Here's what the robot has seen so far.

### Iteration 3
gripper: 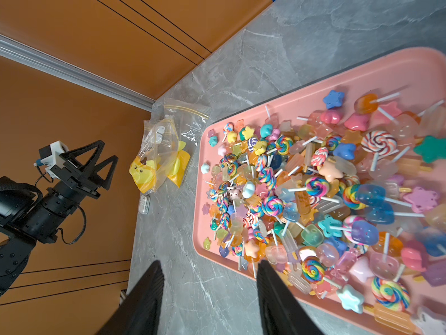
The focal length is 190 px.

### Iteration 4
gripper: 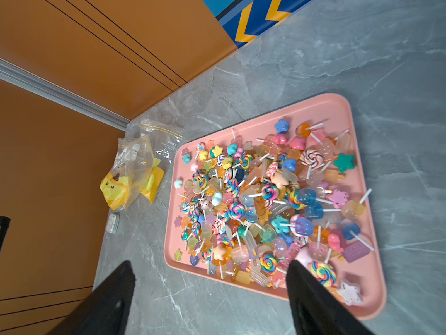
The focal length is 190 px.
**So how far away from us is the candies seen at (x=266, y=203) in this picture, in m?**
0.282

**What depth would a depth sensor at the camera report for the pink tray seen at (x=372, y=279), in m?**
0.220

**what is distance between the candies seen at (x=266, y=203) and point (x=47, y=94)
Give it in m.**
0.819

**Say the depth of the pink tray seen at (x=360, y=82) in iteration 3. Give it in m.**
0.245

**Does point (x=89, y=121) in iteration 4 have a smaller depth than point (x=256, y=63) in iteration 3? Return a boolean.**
False

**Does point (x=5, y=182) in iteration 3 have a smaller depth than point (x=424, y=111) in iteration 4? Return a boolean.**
False

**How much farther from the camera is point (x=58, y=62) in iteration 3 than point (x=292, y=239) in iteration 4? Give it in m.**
0.318

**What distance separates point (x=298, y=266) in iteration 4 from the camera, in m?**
0.089

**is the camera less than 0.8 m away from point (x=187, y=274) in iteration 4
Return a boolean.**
True

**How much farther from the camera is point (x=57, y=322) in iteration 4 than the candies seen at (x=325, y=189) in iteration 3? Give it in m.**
0.349

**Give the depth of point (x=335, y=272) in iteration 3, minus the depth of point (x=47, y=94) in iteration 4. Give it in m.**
-0.402

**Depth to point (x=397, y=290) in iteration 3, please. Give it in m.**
0.191

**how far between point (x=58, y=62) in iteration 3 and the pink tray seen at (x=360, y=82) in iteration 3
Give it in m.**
0.833

